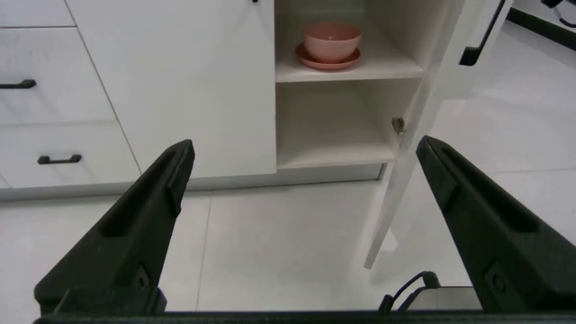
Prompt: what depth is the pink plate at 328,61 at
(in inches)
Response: about 28 inches

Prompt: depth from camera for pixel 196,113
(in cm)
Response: about 72 centimeters

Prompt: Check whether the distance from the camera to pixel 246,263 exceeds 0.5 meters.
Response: yes

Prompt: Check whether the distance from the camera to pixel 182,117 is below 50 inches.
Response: yes

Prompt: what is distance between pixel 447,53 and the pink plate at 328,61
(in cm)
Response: about 26 centimeters

